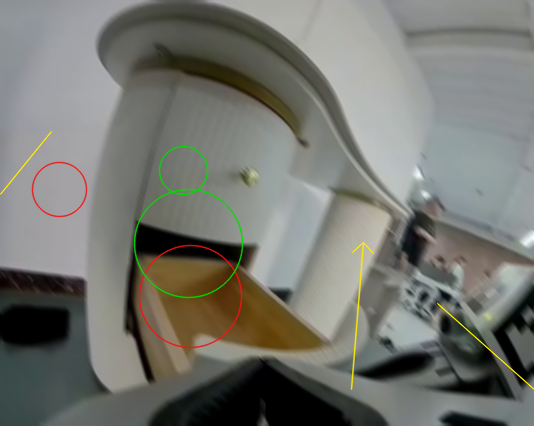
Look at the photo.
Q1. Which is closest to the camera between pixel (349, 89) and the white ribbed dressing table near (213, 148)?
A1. white ribbed dressing table near (213, 148)

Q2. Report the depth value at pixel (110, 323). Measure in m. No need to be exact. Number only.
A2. 0.29

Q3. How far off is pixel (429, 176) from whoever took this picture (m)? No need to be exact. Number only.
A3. 4.08

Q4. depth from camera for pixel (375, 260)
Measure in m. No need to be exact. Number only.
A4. 1.96

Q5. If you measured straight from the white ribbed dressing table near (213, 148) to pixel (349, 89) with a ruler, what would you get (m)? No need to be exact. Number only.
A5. 1.29

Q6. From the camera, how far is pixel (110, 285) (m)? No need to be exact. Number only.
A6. 0.28

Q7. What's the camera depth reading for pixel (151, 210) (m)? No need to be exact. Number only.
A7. 0.27

